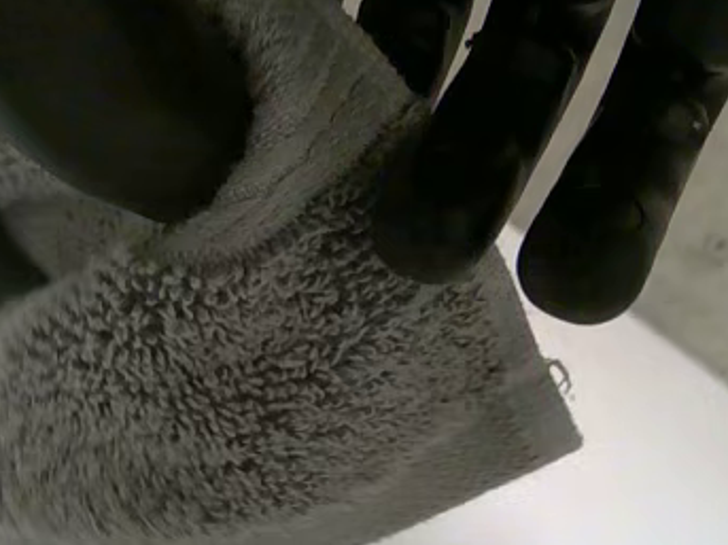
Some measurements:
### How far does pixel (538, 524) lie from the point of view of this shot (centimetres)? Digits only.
36.3

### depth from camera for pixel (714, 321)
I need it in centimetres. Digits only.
61.5

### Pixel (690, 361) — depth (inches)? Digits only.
23.6

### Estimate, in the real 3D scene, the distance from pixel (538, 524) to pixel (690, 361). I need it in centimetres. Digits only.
28.5

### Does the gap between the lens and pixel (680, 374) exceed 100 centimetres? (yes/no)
no

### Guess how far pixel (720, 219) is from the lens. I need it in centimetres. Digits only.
60.8

